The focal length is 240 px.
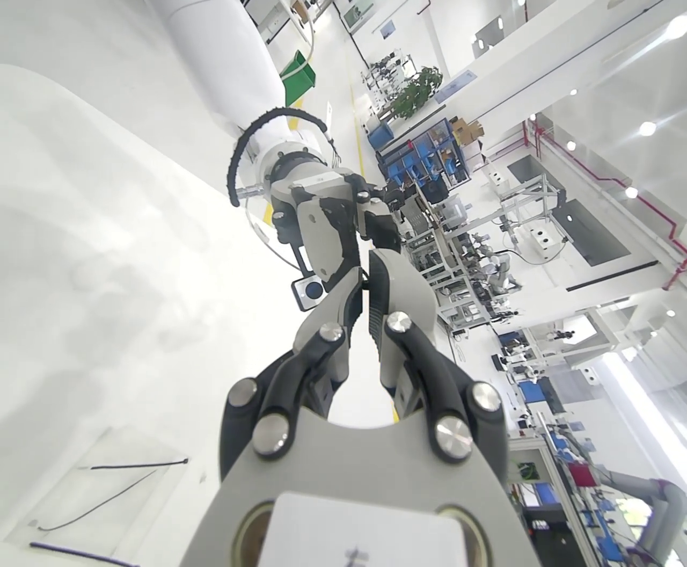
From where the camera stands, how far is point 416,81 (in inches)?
197.91

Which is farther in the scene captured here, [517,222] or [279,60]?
[517,222]

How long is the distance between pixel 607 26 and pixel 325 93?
5.01 meters

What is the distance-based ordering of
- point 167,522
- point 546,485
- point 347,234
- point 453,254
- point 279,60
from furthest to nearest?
point 453,254
point 279,60
point 546,485
point 167,522
point 347,234

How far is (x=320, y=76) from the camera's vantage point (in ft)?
13.70

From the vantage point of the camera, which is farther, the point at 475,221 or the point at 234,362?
the point at 475,221

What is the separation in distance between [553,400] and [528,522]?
4761 mm

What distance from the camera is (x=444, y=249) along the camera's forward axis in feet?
13.62

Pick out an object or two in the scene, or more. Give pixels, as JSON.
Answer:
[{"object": "clear sheet", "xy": [115, 435]}, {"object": "zip tie", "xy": [366, 285]}]

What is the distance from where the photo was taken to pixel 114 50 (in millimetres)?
1243

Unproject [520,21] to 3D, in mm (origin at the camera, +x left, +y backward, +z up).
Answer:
(-3698, -5650, 5777)

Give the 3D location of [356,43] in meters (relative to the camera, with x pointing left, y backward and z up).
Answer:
(0.192, -6.056, 5.619)

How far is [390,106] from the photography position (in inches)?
213.20

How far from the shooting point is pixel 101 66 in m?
1.16

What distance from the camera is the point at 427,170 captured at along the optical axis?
5.22 meters

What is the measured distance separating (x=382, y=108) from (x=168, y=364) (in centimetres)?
676.3

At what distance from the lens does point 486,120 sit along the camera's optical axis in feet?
16.46

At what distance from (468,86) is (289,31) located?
3.30 m
